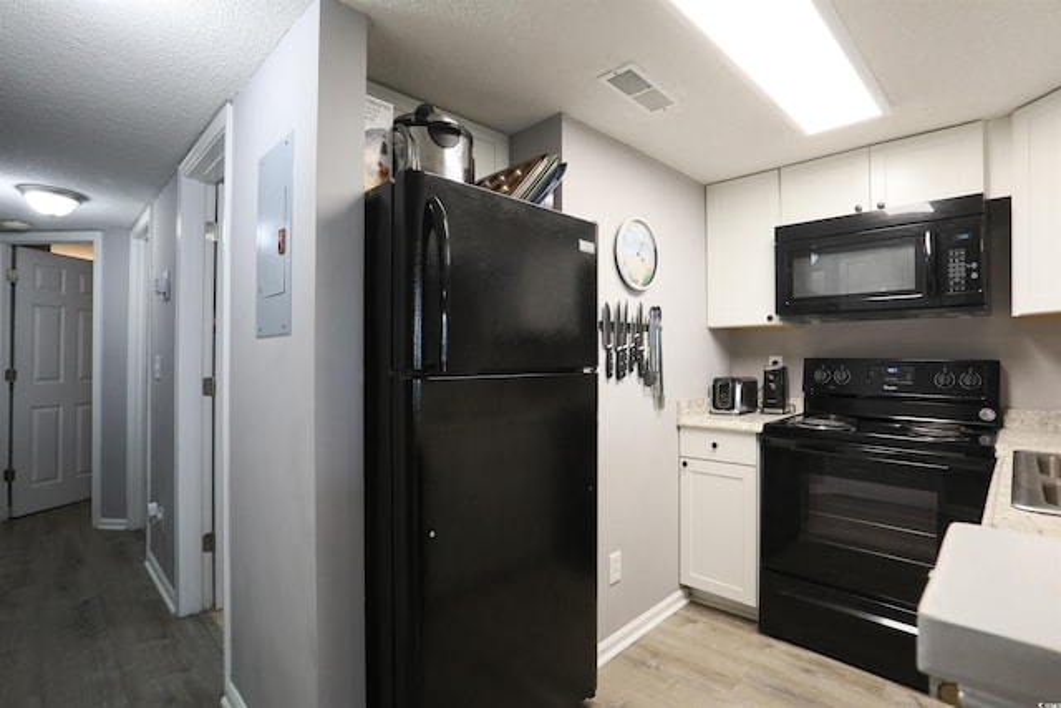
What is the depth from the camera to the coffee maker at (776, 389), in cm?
277.1
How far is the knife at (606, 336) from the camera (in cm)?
219.7
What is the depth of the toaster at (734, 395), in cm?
276.6
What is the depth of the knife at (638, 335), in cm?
238.5
